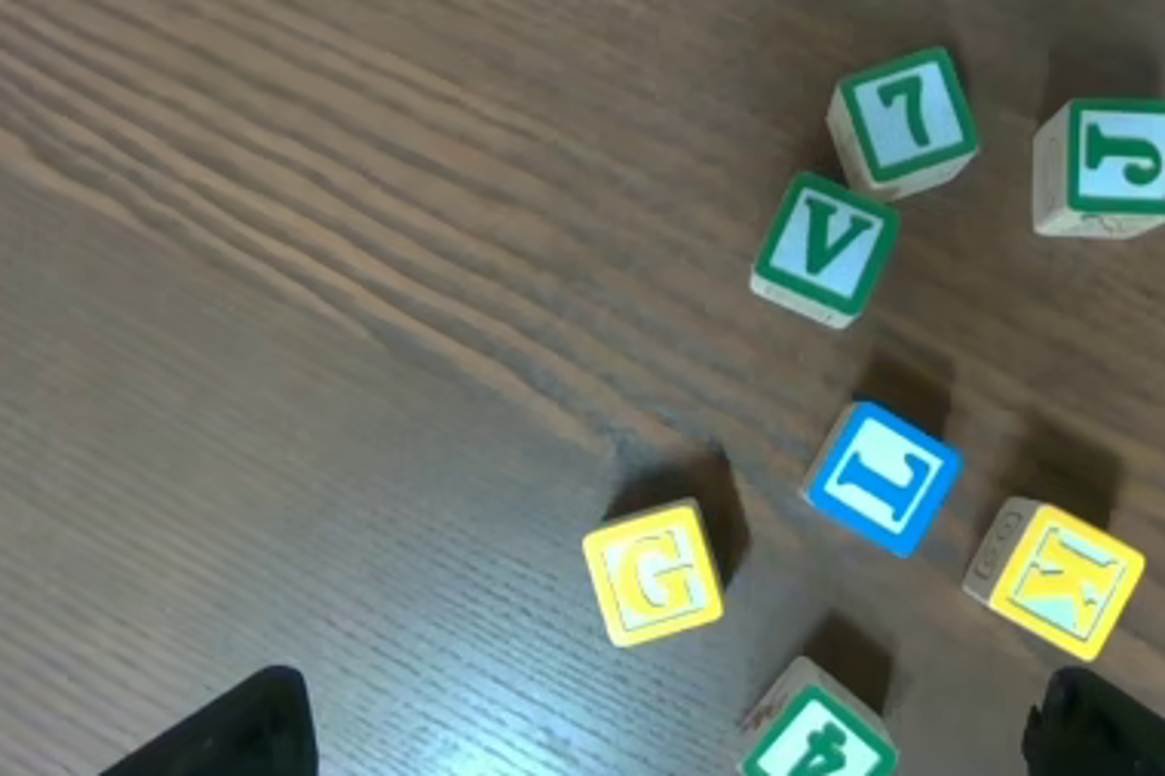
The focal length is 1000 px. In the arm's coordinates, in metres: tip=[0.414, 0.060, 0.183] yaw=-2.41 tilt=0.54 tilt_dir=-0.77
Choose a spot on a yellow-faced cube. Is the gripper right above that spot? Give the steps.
Yellow-faced cube: pixel (651, 568)
Where the gripper would land: (681, 561)
Error right in the image ≈ -0.008 m
Error up in the image ≈ -0.003 m
Image right, in the arm's axes = (cos(yaw), sin(yaw)) = (cos(-2.41), sin(-2.41)) = (-0.744, -0.668)
Image up, in the arm's axes = (-sin(yaw), cos(yaw)) = (0.668, -0.744)
Move = error right × image right + error up × image up = -0.008 × (-0.744, -0.668) + (-0.003) × (0.668, -0.744) = (0.004, 0.008) m
Target = tip + move = (0.414, 0.060) + (0.004, 0.008) = (0.418, 0.068) m
Length of the move = √(0.004² + 0.008²) = 0.009 m
Lined up (within 0.02 m)? 0.009 < 0.02, so yes
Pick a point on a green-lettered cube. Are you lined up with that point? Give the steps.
Green-lettered cube: pixel (1108, 148)
Where the gripper would land: (681, 561)
Error right in the image ≈ 0.109 m
Error up in the image ≈ 0.106 m
Image right, in the arm's axes = (cos(yaw), sin(yaw)) = (cos(-2.41), sin(-2.41)) = (-0.744, -0.668)
Image up, in the arm's axes = (-sin(yaw), cos(yaw)) = (0.668, -0.744)
Move = error right × image right + error up × image up = 0.109 × (-0.744, -0.668) + 0.106 × (0.668, -0.744) = (-0.010, -0.152) m
Target = tip + move = (0.414, 0.060) + (-0.010, -0.152) = (0.404, -0.092) m
Length of the move = √((-0.010)² + (-0.152)²) = 0.152 m
Lined up (within 0.02 m)? 0.152 ≥ 0.02, so no
